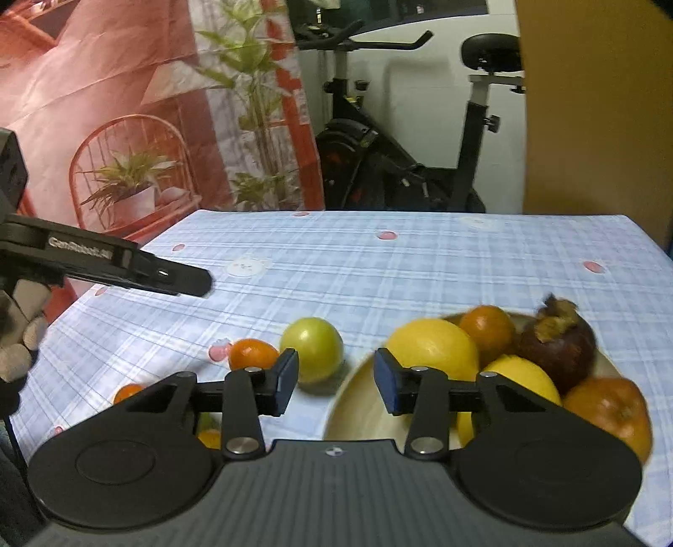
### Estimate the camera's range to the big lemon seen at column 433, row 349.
It's 16.6 centimeters away.

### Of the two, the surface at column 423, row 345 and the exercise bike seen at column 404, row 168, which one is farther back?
The exercise bike seen at column 404, row 168 is the more distant one.

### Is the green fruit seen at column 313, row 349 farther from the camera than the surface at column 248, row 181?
No.

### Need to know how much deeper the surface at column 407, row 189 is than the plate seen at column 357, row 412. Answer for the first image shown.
Around 93.7 centimeters deeper.

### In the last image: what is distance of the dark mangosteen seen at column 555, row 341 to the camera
Looks like 14.9 centimeters.

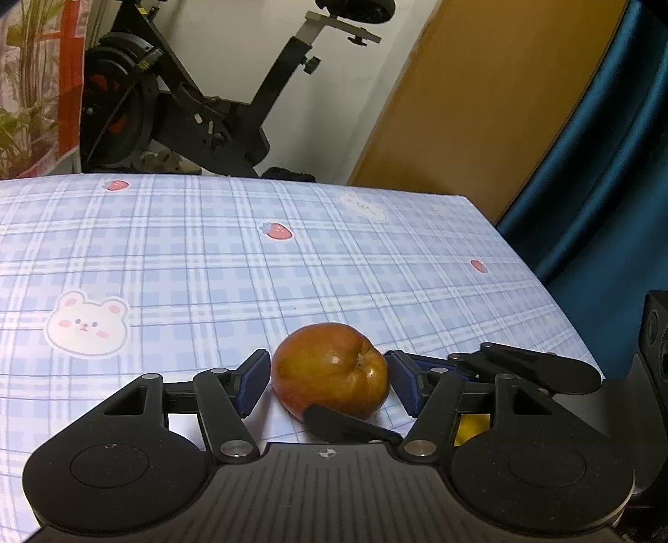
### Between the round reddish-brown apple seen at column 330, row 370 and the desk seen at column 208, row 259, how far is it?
About 13.6 centimeters apart.

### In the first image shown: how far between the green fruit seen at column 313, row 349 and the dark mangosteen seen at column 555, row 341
About 15.3 centimeters apart.

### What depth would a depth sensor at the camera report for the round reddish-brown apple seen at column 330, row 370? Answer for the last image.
12.6 centimeters or so.

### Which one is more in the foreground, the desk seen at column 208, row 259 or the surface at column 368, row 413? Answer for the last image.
Going with the surface at column 368, row 413.

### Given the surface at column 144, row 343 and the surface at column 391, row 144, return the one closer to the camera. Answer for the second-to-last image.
That would be the surface at column 144, row 343.

